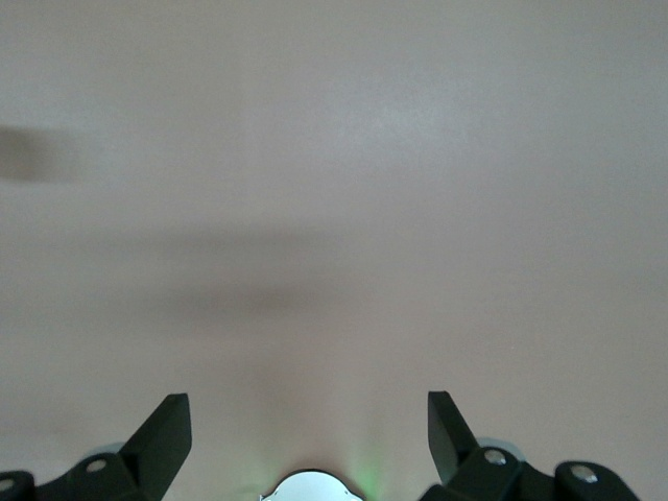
distance from camera to pixel (311, 442) (millimeters): 702
pixel (471, 474) vs pixel (146, 181) nearer: pixel (471, 474)
direct distance pixel (471, 474)–pixel (258, 176) (millimeters): 558
pixel (258, 176) vs pixel (565, 474) nearer: pixel (565, 474)
point-to-point distance pixel (146, 181)–pixel (311, 442) (millimeters): 511
